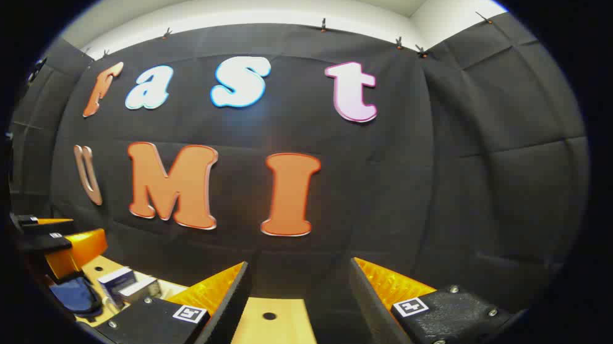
estimated depth of the point at 363,205	63.7 cm.
the point at 219,123-to-point at 409,51 depth gap	11.0 cm.
camera depth of the point at 383,139	64.1 cm.
sensor-to-point at 349,83 distance	62.3 cm.
Euclidean distance the point at 349,83 to the point at 219,123	46.4 cm.
